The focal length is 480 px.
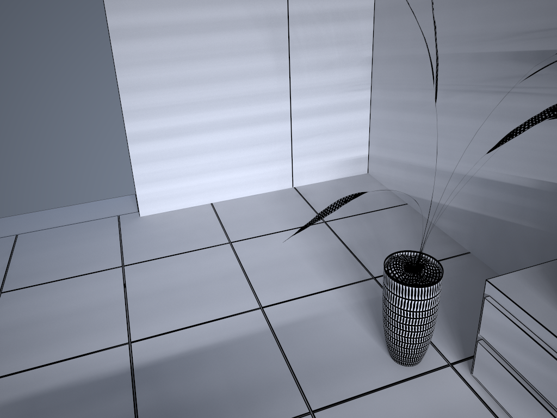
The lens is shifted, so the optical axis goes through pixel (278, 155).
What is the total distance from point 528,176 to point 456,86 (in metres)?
0.61

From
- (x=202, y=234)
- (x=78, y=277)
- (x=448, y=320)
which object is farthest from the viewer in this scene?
(x=202, y=234)

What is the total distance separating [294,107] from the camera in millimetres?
3209

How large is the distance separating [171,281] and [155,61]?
1254mm

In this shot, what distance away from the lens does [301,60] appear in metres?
3.11

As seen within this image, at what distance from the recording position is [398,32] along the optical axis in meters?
2.93

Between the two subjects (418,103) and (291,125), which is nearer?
(418,103)

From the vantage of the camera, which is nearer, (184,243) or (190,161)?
(184,243)

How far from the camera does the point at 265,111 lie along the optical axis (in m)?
3.15

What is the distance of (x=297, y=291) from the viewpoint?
2372mm

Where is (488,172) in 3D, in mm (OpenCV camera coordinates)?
(1047, 85, 2388)

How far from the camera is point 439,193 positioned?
280cm

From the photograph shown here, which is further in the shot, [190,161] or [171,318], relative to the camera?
[190,161]

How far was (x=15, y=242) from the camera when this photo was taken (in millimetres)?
2885

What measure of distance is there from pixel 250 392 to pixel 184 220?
140 cm

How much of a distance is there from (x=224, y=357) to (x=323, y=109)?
1.81 m

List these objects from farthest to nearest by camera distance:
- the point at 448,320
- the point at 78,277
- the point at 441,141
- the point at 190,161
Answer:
the point at 190,161 > the point at 441,141 > the point at 78,277 > the point at 448,320

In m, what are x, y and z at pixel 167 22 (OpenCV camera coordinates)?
(-0.64, -0.77, 2.75)

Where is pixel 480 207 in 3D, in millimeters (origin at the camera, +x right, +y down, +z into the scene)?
(1048, 269, 2486)

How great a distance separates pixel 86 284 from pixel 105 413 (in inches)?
33.2

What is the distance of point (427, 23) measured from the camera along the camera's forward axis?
2653 mm

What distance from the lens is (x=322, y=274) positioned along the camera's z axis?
2.49 m

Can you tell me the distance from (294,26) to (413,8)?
0.73 m
